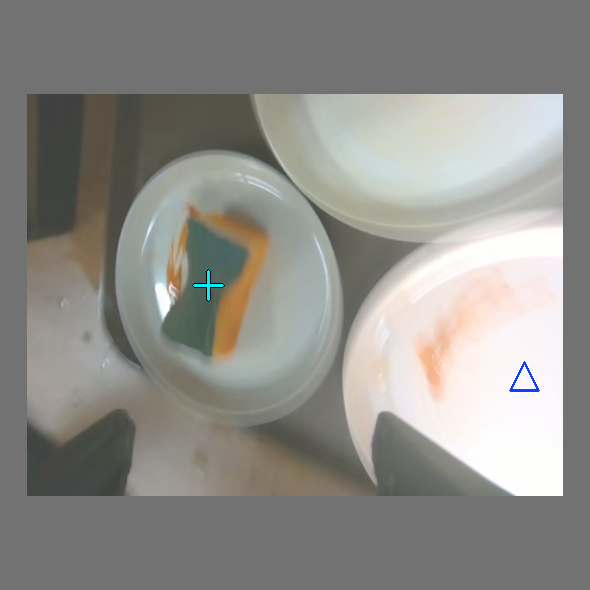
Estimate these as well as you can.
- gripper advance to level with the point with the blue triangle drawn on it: 0.086 metres
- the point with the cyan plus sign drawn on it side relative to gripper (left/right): Left
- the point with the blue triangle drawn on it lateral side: Right
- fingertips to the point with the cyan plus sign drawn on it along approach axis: 0.153 metres
